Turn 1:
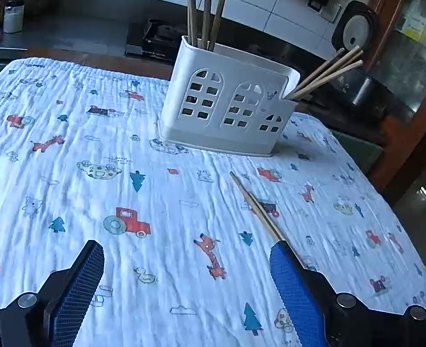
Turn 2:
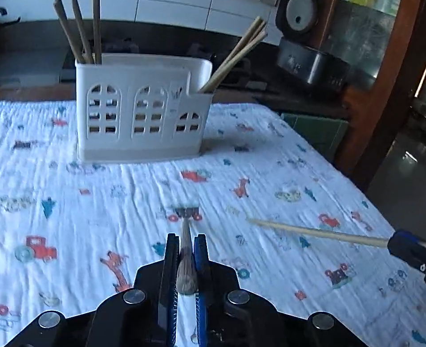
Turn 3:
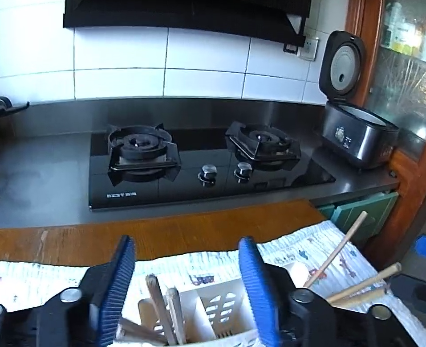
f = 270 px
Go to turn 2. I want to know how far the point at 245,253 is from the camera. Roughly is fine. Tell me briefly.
Estimated at 30 cm.
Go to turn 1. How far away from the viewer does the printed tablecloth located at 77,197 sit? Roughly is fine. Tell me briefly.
Maybe 26 cm.
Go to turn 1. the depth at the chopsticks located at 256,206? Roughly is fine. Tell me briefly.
34 cm, roughly.
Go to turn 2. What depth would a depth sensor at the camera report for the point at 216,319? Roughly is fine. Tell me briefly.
About 7 cm from the camera.
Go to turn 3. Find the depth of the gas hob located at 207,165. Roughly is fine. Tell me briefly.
76 cm, roughly.
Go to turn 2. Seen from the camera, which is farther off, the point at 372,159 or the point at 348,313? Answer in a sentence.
The point at 372,159 is farther.
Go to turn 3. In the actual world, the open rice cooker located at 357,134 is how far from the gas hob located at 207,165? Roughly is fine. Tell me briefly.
Looks like 59 cm.
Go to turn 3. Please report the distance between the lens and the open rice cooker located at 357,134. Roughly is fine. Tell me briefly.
About 91 cm from the camera.
